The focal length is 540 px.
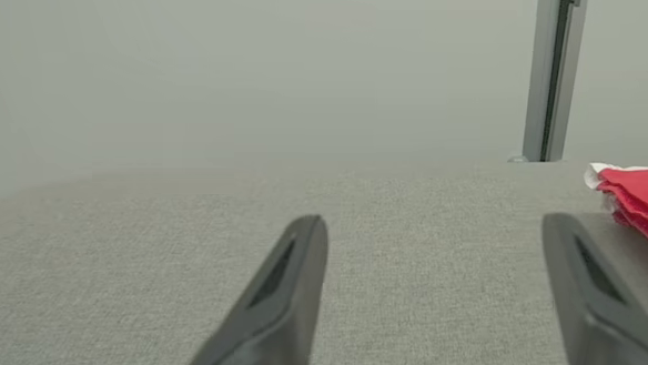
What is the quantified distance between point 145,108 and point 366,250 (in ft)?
1.949

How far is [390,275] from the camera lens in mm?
328

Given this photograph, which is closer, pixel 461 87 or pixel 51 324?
pixel 51 324

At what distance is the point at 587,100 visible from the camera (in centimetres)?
74.9

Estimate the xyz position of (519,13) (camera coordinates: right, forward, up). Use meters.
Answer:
(0.269, 0.725, 0.236)

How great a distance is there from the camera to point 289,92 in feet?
2.692

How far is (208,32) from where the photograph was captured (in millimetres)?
798

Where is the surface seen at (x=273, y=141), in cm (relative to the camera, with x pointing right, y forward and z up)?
(-7.2, 85.8, 6.1)

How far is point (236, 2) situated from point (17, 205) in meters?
0.400

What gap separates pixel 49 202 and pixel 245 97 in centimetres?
38.4

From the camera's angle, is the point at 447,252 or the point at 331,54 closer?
the point at 447,252

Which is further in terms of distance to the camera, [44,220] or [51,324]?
[44,220]

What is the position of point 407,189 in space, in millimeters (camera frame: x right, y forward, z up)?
(69, 447, -6)

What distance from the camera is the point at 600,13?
2.277ft

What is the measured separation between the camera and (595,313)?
7.1 centimetres

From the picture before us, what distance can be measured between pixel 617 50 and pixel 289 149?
0.506 meters

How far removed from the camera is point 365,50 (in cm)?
77.8

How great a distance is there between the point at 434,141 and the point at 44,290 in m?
0.582

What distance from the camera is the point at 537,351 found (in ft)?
0.841

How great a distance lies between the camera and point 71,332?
319 mm

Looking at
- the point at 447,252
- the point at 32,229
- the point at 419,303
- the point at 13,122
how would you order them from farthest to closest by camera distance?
the point at 13,122 > the point at 32,229 > the point at 447,252 > the point at 419,303

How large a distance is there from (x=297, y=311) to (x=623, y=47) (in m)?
0.782

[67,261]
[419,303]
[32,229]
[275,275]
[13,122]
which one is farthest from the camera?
[13,122]
